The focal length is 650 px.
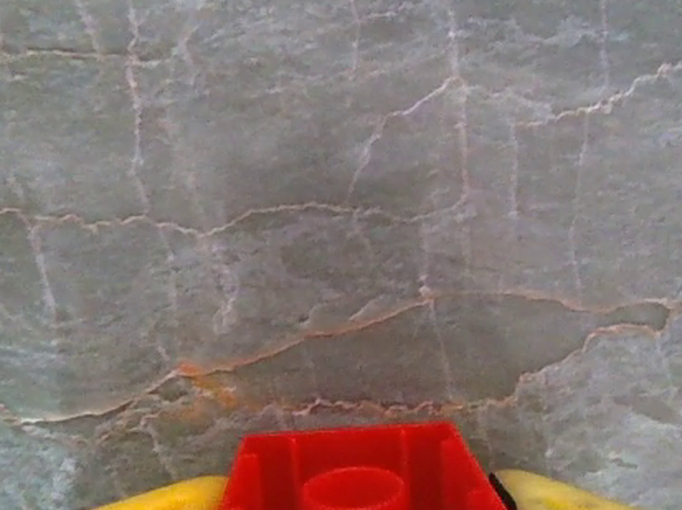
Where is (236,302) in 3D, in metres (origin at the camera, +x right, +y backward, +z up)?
(-0.015, -0.094, -0.007)

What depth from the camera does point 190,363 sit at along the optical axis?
9.5 centimetres

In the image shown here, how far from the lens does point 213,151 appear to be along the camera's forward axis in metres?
0.093

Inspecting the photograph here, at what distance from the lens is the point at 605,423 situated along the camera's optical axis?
98 mm

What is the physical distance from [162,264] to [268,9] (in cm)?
3.9

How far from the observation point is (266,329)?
95 millimetres

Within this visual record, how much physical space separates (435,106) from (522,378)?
0.042m

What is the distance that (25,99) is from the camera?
0.091m

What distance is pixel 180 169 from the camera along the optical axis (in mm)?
93

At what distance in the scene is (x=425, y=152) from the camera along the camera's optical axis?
3.70 inches

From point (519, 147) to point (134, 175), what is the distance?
5.5 centimetres

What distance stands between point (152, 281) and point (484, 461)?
5.6cm

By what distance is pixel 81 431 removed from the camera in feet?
0.312

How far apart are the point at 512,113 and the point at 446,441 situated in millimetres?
47

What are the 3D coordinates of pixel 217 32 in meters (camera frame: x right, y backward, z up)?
(-0.017, -0.092, 0.031)

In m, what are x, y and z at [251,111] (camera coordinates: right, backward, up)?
(-0.013, -0.093, 0.020)

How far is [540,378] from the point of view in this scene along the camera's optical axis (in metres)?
0.097
